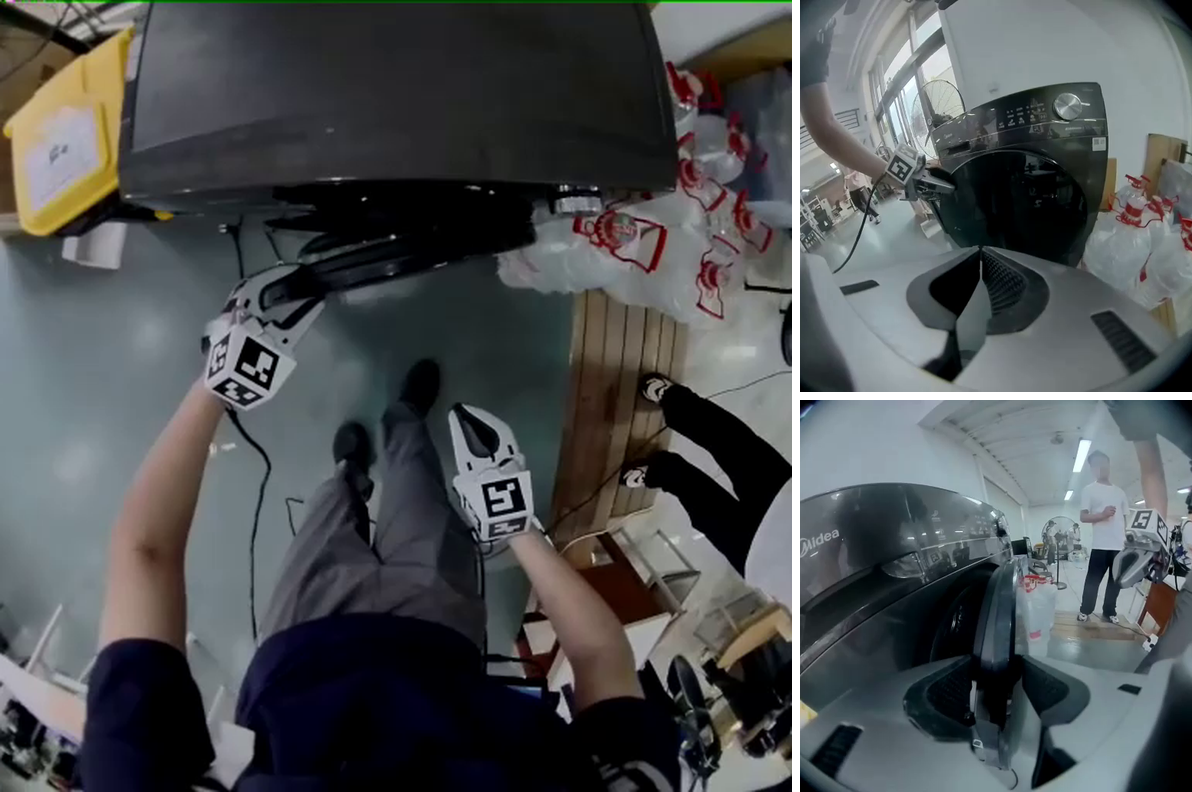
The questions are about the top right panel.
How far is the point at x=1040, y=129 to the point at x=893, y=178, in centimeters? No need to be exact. about 40 cm
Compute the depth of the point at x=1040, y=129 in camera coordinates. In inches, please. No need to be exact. about 11 in
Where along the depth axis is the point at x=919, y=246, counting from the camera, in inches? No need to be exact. about 40 in
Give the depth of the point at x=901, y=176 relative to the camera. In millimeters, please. about 229 mm
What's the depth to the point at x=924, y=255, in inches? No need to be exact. about 35 in
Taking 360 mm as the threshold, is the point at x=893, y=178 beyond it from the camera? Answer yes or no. no
